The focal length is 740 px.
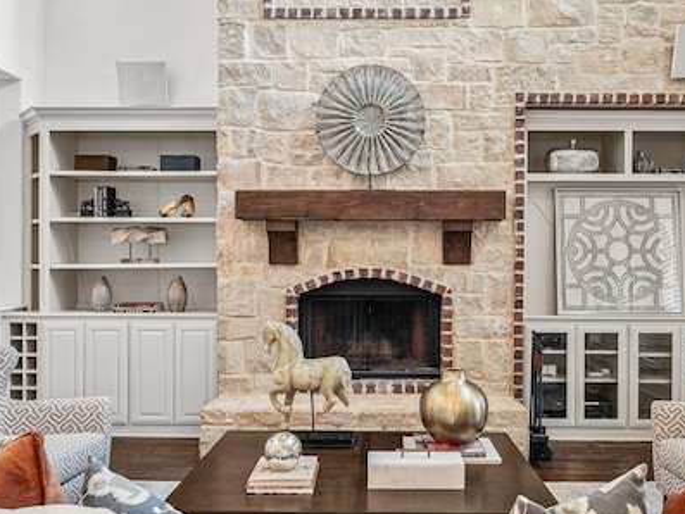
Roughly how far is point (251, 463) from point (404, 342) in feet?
7.33

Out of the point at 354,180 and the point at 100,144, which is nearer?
the point at 354,180

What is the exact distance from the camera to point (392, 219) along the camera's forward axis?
4467 millimetres

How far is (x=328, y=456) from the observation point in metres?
2.80

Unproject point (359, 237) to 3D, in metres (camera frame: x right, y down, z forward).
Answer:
(0.11, -0.12, 4.62)

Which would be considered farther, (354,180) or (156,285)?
(156,285)

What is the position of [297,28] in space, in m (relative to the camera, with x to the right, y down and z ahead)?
(-0.27, -1.41, 4.63)

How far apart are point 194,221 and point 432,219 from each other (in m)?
1.69

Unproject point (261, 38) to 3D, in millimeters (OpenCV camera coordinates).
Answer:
(-497, -1348, 4634)

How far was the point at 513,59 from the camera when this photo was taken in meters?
4.56

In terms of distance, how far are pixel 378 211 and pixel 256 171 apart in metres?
0.82

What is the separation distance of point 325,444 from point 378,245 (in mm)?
1885

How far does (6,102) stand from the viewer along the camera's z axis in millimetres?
5349

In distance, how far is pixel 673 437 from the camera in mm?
2933

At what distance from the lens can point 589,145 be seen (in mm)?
4992

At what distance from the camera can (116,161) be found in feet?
17.7

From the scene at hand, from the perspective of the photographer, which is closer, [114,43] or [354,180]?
[354,180]

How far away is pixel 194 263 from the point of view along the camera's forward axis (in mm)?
5397

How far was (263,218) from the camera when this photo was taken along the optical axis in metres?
4.48

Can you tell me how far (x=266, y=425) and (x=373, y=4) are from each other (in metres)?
2.62

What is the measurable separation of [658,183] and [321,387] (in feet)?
9.78
